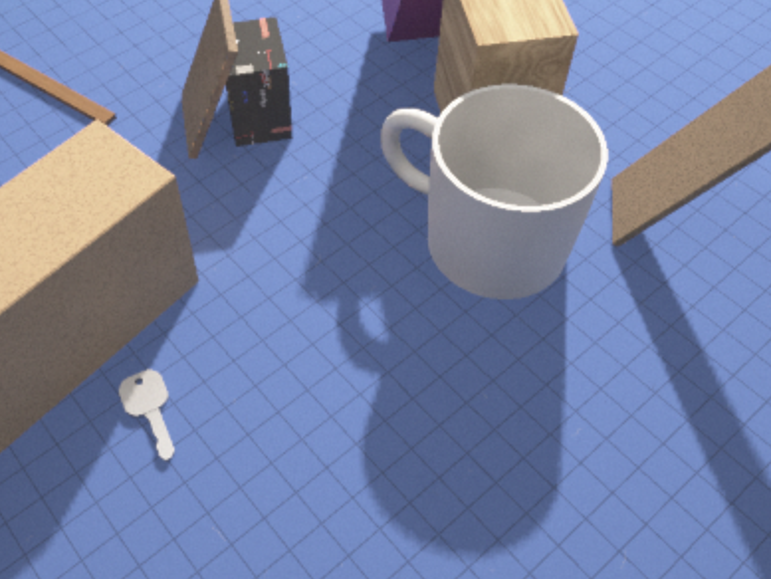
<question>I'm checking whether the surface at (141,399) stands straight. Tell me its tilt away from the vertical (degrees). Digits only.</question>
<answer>90</answer>
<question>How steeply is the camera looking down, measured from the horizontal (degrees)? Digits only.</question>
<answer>56</answer>
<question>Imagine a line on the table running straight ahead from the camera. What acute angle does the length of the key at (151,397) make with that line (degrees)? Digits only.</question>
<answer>31</answer>
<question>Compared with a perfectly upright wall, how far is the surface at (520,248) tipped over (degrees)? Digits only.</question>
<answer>2</answer>
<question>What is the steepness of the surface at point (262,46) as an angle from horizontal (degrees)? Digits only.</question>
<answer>0</answer>
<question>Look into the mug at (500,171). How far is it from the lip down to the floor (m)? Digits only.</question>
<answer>0.075</answer>
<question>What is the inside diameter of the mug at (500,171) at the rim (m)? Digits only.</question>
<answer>0.076</answer>
